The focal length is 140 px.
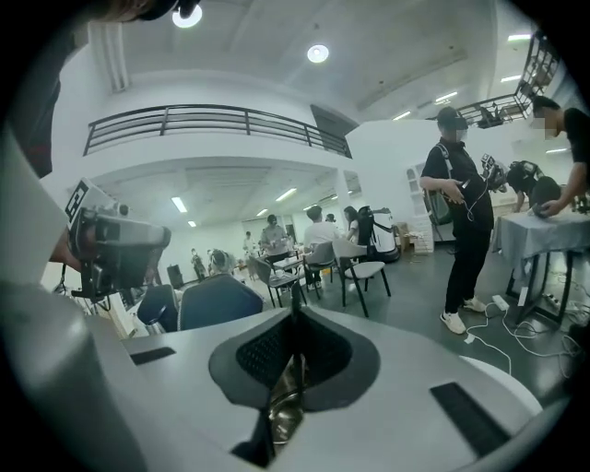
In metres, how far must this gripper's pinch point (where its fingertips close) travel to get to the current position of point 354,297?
2.068

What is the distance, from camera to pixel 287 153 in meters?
2.687

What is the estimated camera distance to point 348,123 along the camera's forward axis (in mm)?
5528

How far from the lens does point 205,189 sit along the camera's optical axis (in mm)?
3363

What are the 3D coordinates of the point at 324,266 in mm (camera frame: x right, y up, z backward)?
(429, -414, -2053)

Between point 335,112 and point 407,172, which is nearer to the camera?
point 407,172

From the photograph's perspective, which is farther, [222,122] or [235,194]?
[235,194]

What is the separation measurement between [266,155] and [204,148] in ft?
3.738

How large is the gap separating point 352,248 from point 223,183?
3616mm

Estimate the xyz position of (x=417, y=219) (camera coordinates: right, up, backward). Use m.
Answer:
(2.896, 0.468, -2.733)

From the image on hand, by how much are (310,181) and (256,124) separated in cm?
285.3

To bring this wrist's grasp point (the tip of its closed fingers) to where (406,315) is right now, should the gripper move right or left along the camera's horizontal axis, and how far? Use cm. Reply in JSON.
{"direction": "right", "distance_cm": 117.6}

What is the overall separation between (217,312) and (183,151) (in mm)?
2458

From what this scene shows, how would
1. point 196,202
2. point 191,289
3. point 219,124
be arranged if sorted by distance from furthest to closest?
point 196,202
point 219,124
point 191,289

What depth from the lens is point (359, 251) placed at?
68.67 inches

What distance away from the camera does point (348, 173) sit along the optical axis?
13.469 feet

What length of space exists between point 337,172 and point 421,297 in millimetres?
3468

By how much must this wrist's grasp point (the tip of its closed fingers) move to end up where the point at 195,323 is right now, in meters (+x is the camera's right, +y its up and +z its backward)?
(-0.503, -0.372, -0.451)

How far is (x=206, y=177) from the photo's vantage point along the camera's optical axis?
2840 millimetres

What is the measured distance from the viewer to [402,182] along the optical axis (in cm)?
305.7

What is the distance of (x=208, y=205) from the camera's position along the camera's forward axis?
4.439 m

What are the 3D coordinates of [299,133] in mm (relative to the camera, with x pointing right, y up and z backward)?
(74, 2810, -3186)

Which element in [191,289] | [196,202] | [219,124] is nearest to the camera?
[191,289]

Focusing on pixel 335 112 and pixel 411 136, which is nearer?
pixel 411 136

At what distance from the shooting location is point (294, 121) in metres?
3.110

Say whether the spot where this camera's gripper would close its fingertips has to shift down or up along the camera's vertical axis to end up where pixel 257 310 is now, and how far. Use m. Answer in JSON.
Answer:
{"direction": "down", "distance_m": 0.381}

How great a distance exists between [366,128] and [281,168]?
302.4cm
